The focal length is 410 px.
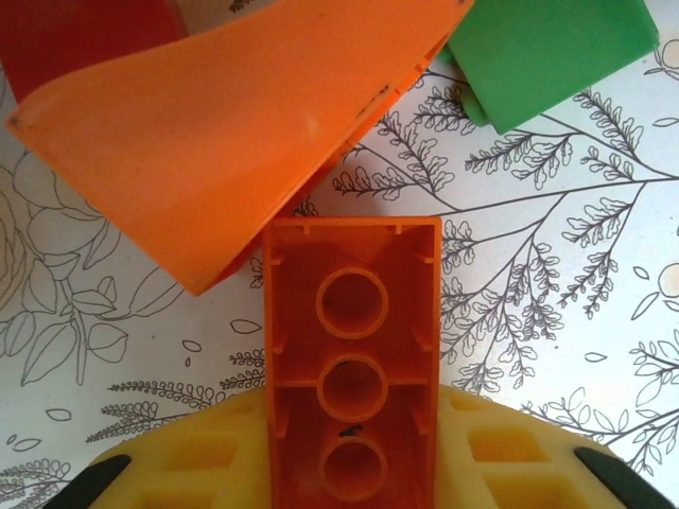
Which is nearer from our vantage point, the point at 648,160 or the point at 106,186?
the point at 106,186

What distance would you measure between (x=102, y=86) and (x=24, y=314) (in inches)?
2.45

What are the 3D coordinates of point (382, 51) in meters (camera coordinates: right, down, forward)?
(0.006, -0.031, 0.062)

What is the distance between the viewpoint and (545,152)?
0.321ft

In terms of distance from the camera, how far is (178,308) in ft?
0.312

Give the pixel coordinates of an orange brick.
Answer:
(352, 362)

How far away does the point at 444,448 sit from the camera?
73 millimetres

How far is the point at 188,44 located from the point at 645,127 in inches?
4.08

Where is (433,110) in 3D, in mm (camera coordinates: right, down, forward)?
(21, -33, 95)

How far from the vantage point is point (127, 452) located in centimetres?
6.5

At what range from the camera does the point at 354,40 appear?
0.062 meters

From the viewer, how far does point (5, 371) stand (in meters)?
0.094

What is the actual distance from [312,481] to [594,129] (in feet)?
0.336

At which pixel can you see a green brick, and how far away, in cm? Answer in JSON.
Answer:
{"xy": [552, 48], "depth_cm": 7.1}

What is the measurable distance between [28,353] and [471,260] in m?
0.105

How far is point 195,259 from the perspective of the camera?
2.49 inches

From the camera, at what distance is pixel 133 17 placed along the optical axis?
7.4 centimetres

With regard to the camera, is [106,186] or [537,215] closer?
[106,186]
